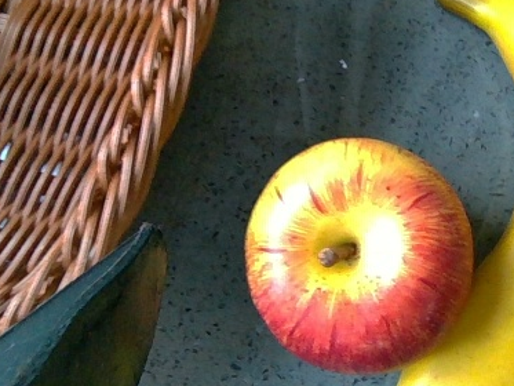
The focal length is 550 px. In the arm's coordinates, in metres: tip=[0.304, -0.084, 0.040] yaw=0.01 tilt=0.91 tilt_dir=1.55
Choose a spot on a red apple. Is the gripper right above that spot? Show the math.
Red apple: pixel (360, 233)
Spot straight below the gripper: (352, 281)
Error right in the image ≈ 0.002 m
Error up in the image ≈ 0.014 m
Image right, in the arm's axes = (cos(yaw), sin(yaw)) = (cos(0.01), sin(0.01)) = (1.000, 0.010)
Image up, in the arm's axes = (-sin(yaw), cos(yaw)) = (-0.010, 1.000)
Move = error right × image right + error up × image up = 0.002 × (1.000, 0.010) + 0.014 × (-0.010, 1.000) = (0.002, 0.014) m
New position = tip + move = (0.304, -0.084) + (0.002, 0.014) = (0.306, -0.070) m
Length of the move = √(0.002² + 0.014²) = 0.014 m
Lined up (within 0.02 m)? 0.014 < 0.02, so yes
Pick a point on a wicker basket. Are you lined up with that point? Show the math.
Wicker basket: pixel (54, 8)
Spot straight below the gripper: (352, 281)
Error right in the image ≈ -0.124 m
Error up in the image ≈ 0.115 m
Image right, in the arm's axes = (cos(yaw), sin(yaw)) = (cos(0.01), sin(0.01)) = (1.000, 0.010)
Image up, in the arm's axes = (-sin(yaw), cos(yaw)) = (-0.010, 1.000)
Move = error right × image right + error up × image up = -0.124 × (1.000, 0.010) + 0.115 × (-0.010, 1.000) = (-0.125, 0.114) m
New position = tip + move = (0.304, -0.084) + (-0.125, 0.114) = (0.179, 0.030) m
Length of the move = √((-0.125)² + 0.114²) = 0.169 m
Lined up (within 0.02 m)? 0.169 ≥ 0.02, so no
